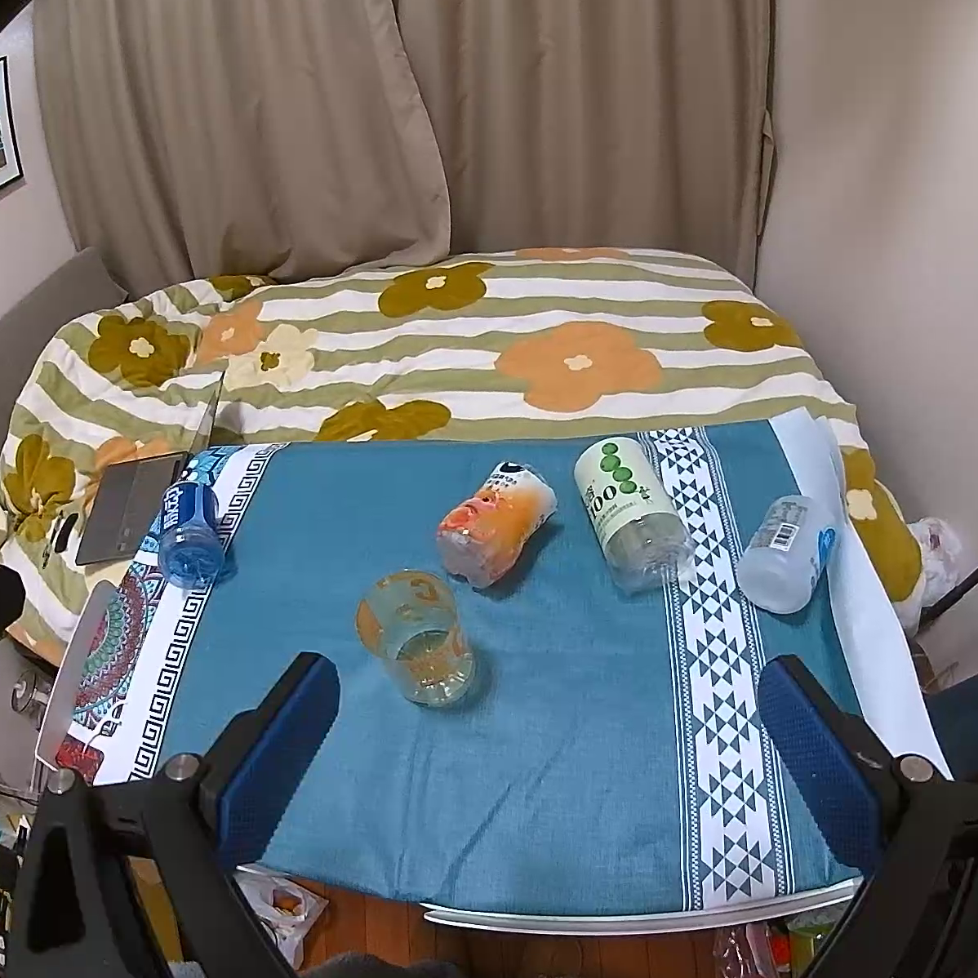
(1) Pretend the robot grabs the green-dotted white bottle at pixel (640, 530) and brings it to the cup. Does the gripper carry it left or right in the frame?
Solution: Left.
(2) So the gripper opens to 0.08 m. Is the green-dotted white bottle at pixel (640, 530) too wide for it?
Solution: No.
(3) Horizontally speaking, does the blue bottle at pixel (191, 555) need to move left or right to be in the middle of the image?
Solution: Right.
